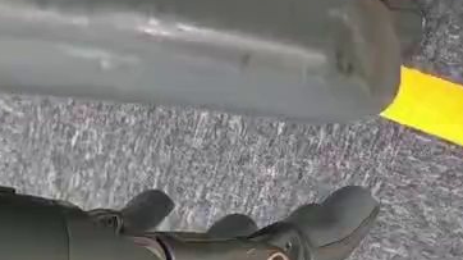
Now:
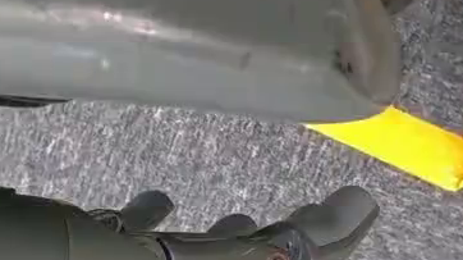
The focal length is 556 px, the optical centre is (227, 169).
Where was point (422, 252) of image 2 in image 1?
[461, 219]
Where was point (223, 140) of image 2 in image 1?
[248, 119]
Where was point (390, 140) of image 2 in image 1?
[420, 106]
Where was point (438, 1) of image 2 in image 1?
out of view
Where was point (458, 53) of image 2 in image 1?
out of view
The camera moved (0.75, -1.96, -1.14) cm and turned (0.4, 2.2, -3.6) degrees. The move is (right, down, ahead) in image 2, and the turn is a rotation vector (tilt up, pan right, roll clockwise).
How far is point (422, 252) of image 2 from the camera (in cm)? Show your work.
Match in image 1: (461, 219)
Lens distortion: small
Without the rotation = (461, 219) rotated by (-0.4, -2.2, 3.6) degrees = (433, 236)
Shift in y = 236 - 252 = -16 px
Pixels from centre = 236 - 169 = 67 px
Depth = (focal length * move down - pixels from centre * move ahead) / shift = (556 * (-1.96) - 67 * (-1.14)) / (-16) = (-1089.76 - (-76.38)) / (-16) = -1013.38 / (-16) = 63.3 cm
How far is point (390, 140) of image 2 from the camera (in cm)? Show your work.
Match in image 1: (420, 106)
Lens distortion: small
Without the rotation = (420, 106) rotated by (-0.4, -2.2, 3.6) degrees = (400, 122)
Shift in y = 122 - 140 = -18 px
Pixels from centre = 122 - 169 = -47 px
Depth = (focal length * move down - pixels from centre * move ahead) / shift = (556 * (-1.96) - (-47) * (-1.14)) / (-18) = (-1089.76 - 53.58) / (-18) = -1143.34 / (-18) = 63.5 cm
